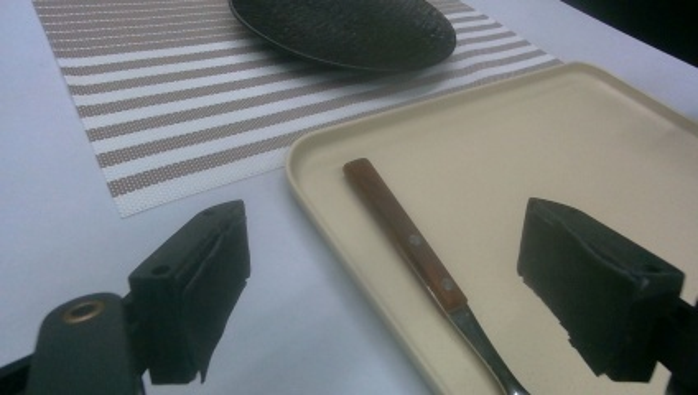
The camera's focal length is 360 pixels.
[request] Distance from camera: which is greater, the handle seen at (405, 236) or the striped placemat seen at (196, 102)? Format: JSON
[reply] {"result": "striped placemat"}
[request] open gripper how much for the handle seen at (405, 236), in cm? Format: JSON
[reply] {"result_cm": 1.5}
